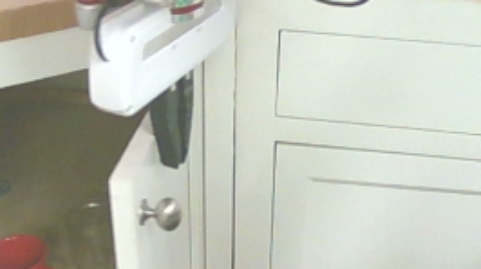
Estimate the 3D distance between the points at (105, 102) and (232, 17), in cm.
18.8
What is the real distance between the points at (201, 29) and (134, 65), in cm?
10.7
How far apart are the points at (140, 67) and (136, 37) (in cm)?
2.7
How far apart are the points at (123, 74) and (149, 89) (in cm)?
4.1
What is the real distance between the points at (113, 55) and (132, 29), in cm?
2.5
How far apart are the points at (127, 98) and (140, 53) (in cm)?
3.8
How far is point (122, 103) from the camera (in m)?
0.55
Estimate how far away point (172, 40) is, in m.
0.59
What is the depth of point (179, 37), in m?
0.60
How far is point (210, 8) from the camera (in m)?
0.65
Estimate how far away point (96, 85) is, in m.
0.55
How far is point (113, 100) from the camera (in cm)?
54.8
